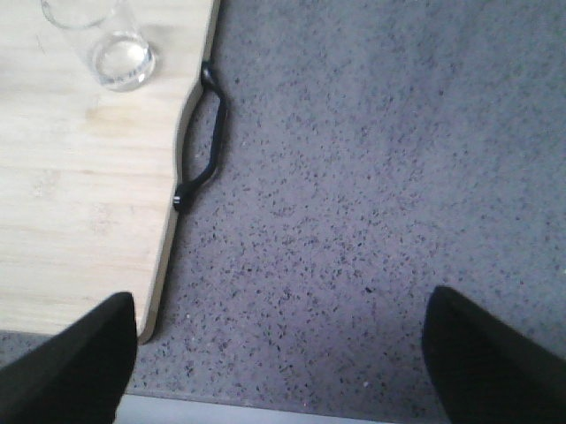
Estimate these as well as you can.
The black handle at 186,192 is not as close as the cup at 101,30 to which side edge of the photo, left or right?
Options: left | right
left
If the gripper slid straight sideways into the black handle at 186,192, which side of the black handle at 186,192, as the camera sees it, would not take the hit, right or left?
Options: right | left
left
With the camera turning rightward, would whatever is at the centre of the current view leave the shot earlier or later than the cup at 101,30?
Options: later | earlier
later
With pixel rows counted downward from the top edge, which has the larger row number, the cup at 101,30 or the black handle at 186,192?
Options: the black handle | the cup
the black handle
